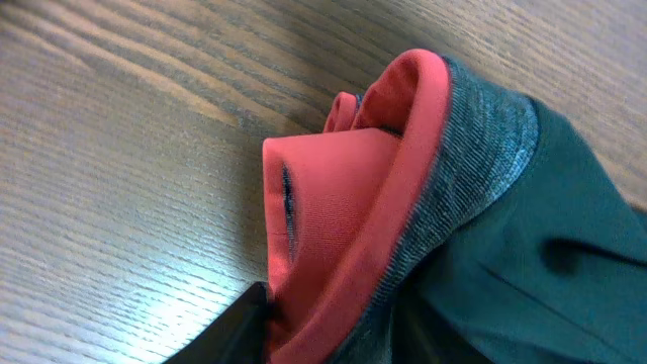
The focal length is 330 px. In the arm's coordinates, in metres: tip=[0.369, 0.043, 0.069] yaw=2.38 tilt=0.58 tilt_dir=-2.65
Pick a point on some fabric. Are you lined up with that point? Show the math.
Fabric: at (417, 200)
Where the gripper would land: (322, 298)
Gap right in the image ≈ 0.015 m
Gap up in the image ≈ 0.028 m
Image right, in the arm's axes = (cos(yaw), sin(yaw)) = (cos(2.38), sin(2.38)) = (-0.724, 0.690)
Image up, in the arm's axes = (-sin(yaw), cos(yaw)) = (-0.690, -0.724)
Move = gap right · image right + gap up · image up = 0.015 · (-0.724, 0.690) + 0.028 · (-0.690, -0.724) = (-0.030, -0.010) m
New position = tip + move = (0.369, 0.043) + (-0.030, -0.010) = (0.339, 0.033) m
Length of the move = √((-0.030)² + (-0.010)²) = 0.032 m
Lined up (within 0.02 m)? 0.032 ≥ 0.02, so no
